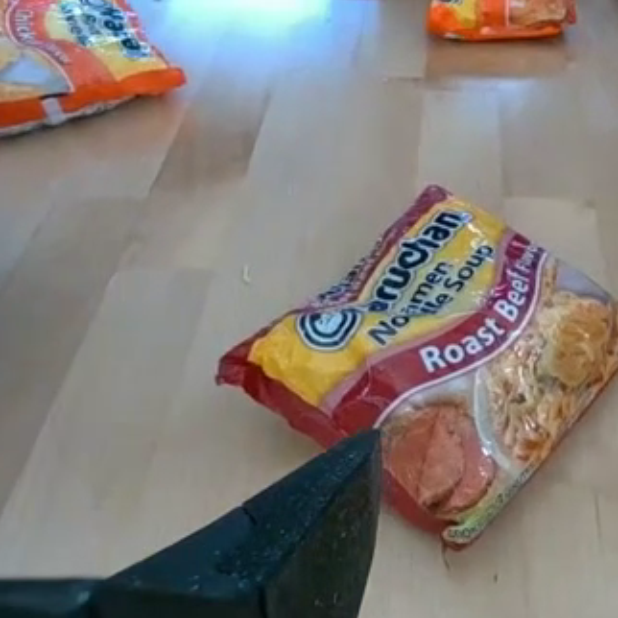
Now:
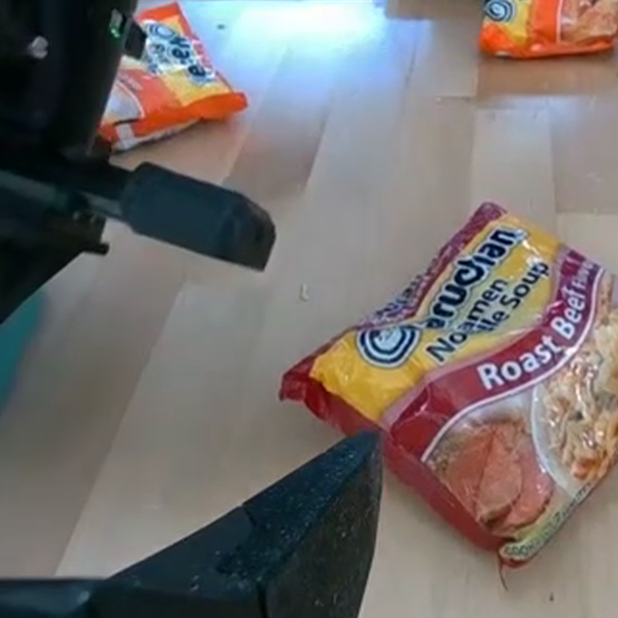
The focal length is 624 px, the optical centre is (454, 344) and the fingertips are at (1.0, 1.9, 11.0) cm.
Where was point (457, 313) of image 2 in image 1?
[401, 296]
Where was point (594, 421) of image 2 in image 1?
[536, 403]
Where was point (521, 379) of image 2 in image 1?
[463, 361]
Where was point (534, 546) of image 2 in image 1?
[476, 528]
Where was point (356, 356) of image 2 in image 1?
[295, 339]
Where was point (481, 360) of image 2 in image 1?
[423, 343]
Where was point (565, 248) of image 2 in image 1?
[510, 231]
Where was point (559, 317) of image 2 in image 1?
[502, 300]
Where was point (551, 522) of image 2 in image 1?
[494, 504]
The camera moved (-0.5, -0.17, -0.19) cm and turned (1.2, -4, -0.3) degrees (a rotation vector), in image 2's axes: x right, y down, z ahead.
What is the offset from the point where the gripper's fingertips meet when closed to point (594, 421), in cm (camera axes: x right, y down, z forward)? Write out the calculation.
Match in image 1: (536, 403)
Lens distortion: small
Without the rotation = (536, 403) rotated by (-1.2, 4, 0.3) degrees = (581, 418)
Disparity in x = 581 − 594 = -13 px
Pixels from centre = 581 − 454 = 127 px
Depth = (focal length × move right − pixels from centre × move ahead) ÷ disparity = (624 × (-0.5) − 127 × (-0.19)) ÷ (-13) = (-312 − (-24.13)) ÷ (-13) = -287.87 ÷ (-13) = 22.1 cm
Right of the camera = (x − centre x) × depth ÷ focal length = (594 − 454) × 22.1 ÷ 624 = 5.0 cm
Down from the camera = (y − centre y) × depth ÷ focal length = (421 − 344) × 22.1 ÷ 624 = 2.7 cm
Offset = (right, down, depth) − fingertips = (5.0, 2.7, 22.1) − (1.0, 1.9, 11.0) = (4.0, 0.8, 11.1) cm
Would the fingertips close on that exact spot? no
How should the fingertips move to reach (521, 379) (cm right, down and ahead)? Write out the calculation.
Match in image 1: (463, 361)
Lens distortion: small
Without the rotation = (463, 361) rotated by (-1.2, 4, 0.3) degrees = (507, 374)
Disparity in x = 507 − 521 = -14 px
Pixels from centre = 507 − 454 = 53 px
Depth = (focal length × move right − pixels from centre × move ahead) ÷ disparity = (624 × (-0.5) − 53 × (-0.19)) ÷ (-14) = (-312 − (-10.07)) ÷ (-14) = -301.93 ÷ (-14) = 21.6 cm
Right of the camera = (x − centre x) × depth ÷ focal length = (521 − 454) × 21.6 ÷ 624 = 2.3 cm
Down from the camera = (y − centre y) × depth ÷ focal length = (379 − 344) × 21.6 ÷ 624 = 1.2 cm
Offset = (right, down, depth) − fingertips = (2.3, 1.2, 21.6) − (1.0, 1.9, 11.0) = (1.3, -0.7, 10.6) cm
Would the fingertips close on that exact spot? no
